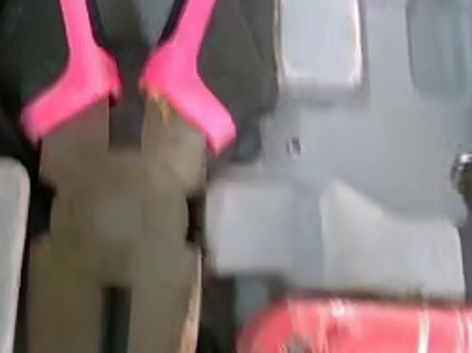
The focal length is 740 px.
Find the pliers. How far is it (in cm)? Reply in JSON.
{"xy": [113, 269], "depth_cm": 11.5}
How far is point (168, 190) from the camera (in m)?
0.120
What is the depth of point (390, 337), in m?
0.119
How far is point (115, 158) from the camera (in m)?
0.119
